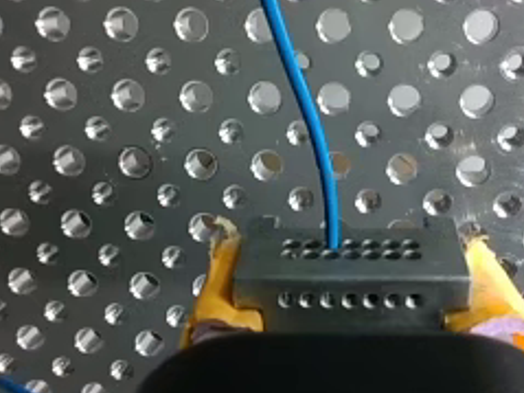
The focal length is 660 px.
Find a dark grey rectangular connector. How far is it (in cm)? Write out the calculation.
Location: (384, 284)
Endpoints: (235, 277), (467, 274)
Size in the image = √((467 - 235)² + (277 - 274)²) = 232 px
True size ≈ 4.3 cm
Distance = focal length × true size / size in the image = 660 × 4.3 / 232 = 12.2 cm
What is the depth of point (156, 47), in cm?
18.8
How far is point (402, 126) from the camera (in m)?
0.188
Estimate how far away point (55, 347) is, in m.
0.217
